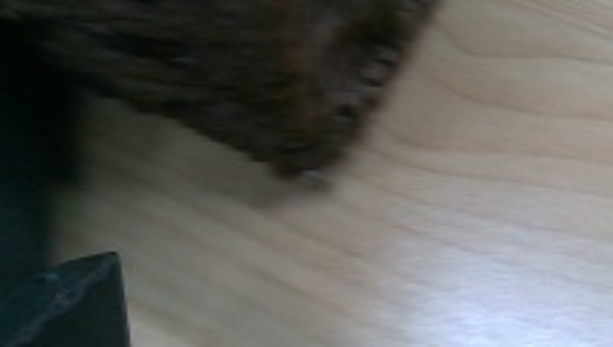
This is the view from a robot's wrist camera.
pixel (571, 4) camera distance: 5.1 in
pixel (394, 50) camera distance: 4.9 in
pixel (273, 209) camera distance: 4.6 in
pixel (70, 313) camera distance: 2.8 in
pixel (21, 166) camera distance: 4.4 in
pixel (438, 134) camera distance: 4.7 in
